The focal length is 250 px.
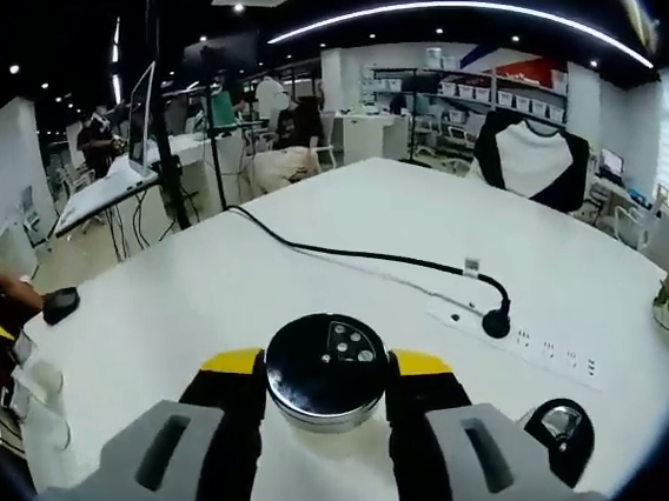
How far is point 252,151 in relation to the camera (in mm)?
1782

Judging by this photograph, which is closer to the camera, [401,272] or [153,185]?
[401,272]

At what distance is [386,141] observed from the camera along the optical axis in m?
3.38

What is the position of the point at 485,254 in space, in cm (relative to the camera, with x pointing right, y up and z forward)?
(25.6, -0.9, 36.3)

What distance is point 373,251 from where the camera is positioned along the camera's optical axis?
1.248ft

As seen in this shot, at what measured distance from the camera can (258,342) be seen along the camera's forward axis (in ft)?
0.79

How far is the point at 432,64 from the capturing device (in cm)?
345.7

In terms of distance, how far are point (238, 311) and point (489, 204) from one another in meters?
0.62

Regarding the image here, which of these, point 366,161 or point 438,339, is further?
point 366,161

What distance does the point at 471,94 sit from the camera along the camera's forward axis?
10.897 ft

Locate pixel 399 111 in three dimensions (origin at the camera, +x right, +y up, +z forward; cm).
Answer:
(142.2, 295.8, 455.5)

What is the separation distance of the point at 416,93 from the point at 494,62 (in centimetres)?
220.2

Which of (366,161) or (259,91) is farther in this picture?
(259,91)

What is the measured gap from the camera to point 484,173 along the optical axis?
30.46 inches

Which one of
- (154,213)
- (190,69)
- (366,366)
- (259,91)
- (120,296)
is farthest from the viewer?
(259,91)

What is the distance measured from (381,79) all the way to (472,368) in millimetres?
5750

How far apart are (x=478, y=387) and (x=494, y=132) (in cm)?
92.3

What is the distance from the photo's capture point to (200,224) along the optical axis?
468 mm

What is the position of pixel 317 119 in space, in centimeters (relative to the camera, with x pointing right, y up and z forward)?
(-13.0, 104.4, 177.3)

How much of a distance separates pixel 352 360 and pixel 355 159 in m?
3.44

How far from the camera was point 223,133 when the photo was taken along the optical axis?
1.58 metres

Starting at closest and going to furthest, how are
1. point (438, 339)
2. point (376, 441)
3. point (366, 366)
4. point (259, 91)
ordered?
point (366, 366)
point (376, 441)
point (438, 339)
point (259, 91)

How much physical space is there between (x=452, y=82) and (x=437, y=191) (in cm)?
458.8
